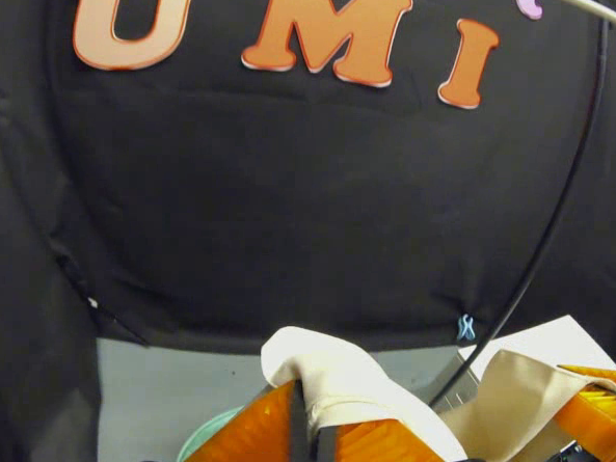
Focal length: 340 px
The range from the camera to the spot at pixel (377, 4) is 67.1cm.
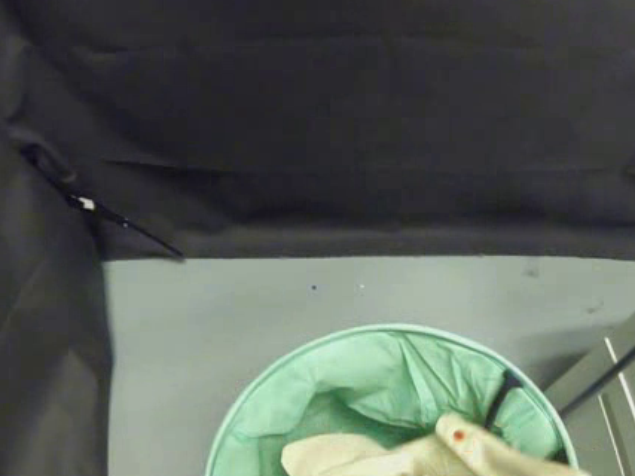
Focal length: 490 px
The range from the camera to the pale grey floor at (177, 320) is 104.6cm.
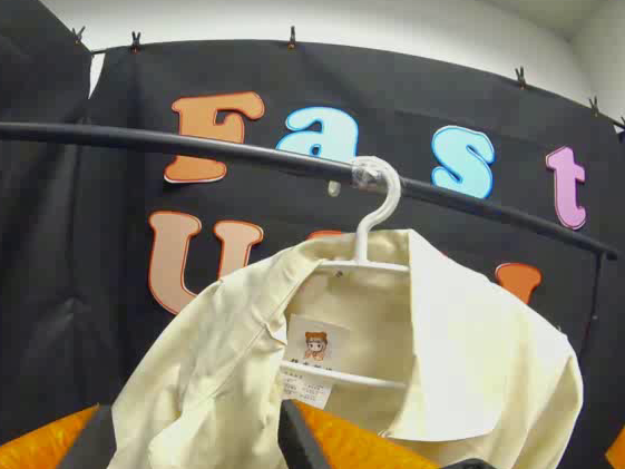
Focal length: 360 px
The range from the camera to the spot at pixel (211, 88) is 96.5cm.
